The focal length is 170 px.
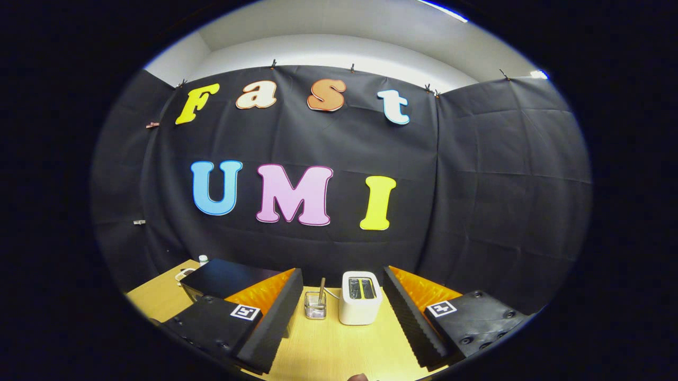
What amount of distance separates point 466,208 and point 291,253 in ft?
3.20

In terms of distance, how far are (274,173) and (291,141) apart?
0.651ft

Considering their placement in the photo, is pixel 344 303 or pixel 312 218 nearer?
pixel 344 303

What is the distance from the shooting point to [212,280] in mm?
366

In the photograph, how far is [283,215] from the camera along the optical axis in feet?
2.64

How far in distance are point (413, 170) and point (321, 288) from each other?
81.7 centimetres

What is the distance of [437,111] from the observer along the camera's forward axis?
91.8 centimetres

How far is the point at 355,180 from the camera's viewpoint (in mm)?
853

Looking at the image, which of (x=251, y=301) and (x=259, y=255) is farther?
(x=259, y=255)

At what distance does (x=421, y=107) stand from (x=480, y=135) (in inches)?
16.83

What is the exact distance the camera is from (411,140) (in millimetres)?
894

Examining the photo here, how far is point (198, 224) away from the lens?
2.341 ft

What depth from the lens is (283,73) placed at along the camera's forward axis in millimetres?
717

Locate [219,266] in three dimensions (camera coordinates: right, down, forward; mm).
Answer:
(-455, 289, 463)

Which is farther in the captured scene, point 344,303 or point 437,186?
point 437,186

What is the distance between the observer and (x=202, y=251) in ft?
2.37

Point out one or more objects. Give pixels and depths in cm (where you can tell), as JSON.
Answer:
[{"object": "wooden table", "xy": [339, 348]}, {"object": "small clear holder", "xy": [315, 305]}, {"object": "little white bottle", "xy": [203, 259]}, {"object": "white two-slot toaster", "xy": [360, 305], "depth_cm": 42.0}, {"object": "black toaster oven", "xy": [225, 276], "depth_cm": 41.5}]

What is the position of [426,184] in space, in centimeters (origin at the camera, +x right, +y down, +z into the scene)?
(48.2, -8.4, 93.2)
